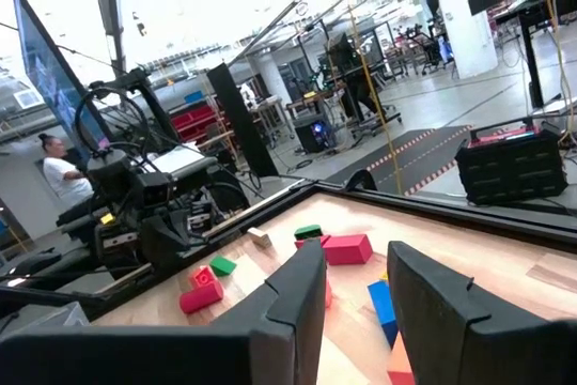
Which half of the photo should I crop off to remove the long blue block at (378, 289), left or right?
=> right
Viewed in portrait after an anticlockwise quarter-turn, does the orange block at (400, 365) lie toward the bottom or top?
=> top
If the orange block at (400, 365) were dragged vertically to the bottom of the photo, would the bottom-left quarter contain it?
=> no
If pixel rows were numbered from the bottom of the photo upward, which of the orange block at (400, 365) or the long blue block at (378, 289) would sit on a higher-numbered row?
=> the long blue block
